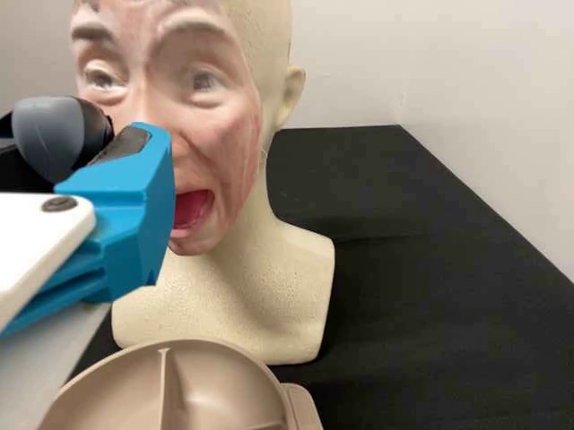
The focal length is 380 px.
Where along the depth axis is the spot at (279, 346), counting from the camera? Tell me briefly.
Around 33.8 cm.

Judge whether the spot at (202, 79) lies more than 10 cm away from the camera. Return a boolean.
True

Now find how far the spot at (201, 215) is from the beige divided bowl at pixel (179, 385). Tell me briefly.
approx 14.5 cm

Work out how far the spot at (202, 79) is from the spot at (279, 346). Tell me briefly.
Straight line: 23.1 cm.

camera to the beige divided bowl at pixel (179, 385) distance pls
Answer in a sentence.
The beige divided bowl at pixel (179, 385) sits about 30.7 cm away.

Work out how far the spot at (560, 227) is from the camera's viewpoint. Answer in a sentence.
It's 43.5 cm away.

